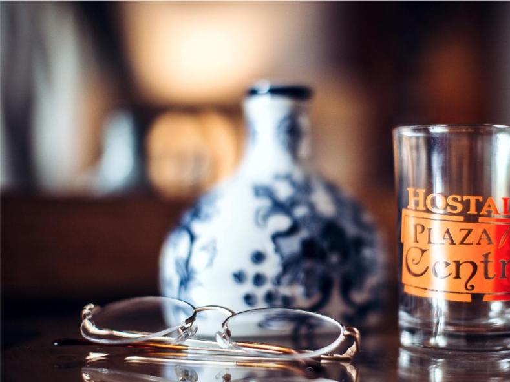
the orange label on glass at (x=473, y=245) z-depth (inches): 15.4
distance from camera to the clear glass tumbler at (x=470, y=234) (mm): 392
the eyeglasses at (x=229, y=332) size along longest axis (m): 0.134
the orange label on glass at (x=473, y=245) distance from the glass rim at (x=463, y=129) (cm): 5.1
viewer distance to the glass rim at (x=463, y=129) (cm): 38.9
